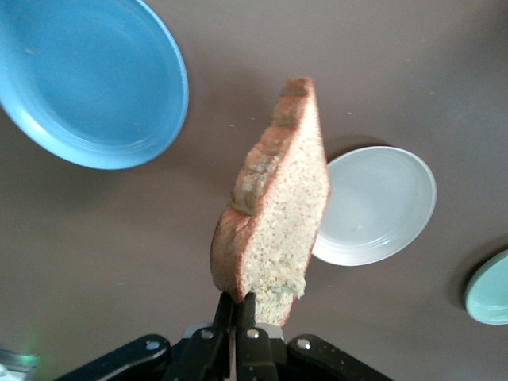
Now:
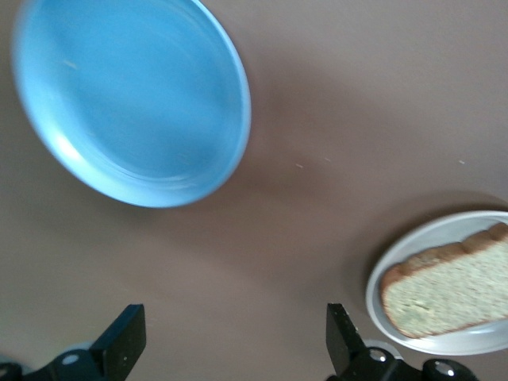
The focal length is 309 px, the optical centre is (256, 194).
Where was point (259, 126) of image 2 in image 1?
[196, 96]
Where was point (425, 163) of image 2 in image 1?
[324, 117]
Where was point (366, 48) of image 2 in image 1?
[269, 31]
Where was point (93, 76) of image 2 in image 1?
[50, 61]
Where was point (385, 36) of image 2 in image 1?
[282, 22]
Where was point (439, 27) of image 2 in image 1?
[317, 15]
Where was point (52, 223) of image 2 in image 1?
[18, 199]
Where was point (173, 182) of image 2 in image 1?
[129, 148]
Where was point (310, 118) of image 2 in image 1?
[235, 87]
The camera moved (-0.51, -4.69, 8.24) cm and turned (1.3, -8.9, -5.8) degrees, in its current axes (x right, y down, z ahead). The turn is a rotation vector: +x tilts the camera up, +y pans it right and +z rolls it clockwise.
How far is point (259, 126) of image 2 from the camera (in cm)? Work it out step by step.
In image 1: (196, 96)
Lens distortion: small
Without the rotation = (196, 96) rotated by (-1.3, 8.9, 5.8) degrees = (254, 102)
Parallax in y = 102 - 126 = -24 px
Pixels from centre = 102 - 194 = -92 px
Depth = (focal length * move down - pixels from centre * move ahead) / parallax = (309 * (-4.69) - (-92) * 8.24) / (-24) = (-1449.21 - (-758.08)) / (-24) = -691.13 / (-24) = 28.8 cm
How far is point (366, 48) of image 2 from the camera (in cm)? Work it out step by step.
In image 1: (269, 31)
Lens distortion: small
Without the rotation = (269, 31) rotated by (-1.3, 8.9, 5.8) degrees = (334, 41)
Parallax in x = 334 - 366 = -32 px
Pixels from centre = 334 - 256 = 78 px
Depth = (focal length * move right - pixels from centre * move ahead) / parallax = (309 * (-0.51) - 78 * 8.24) / (-32) = (-157.59 - 642.72) / (-32) = -800.31 / (-32) = 25.0 cm
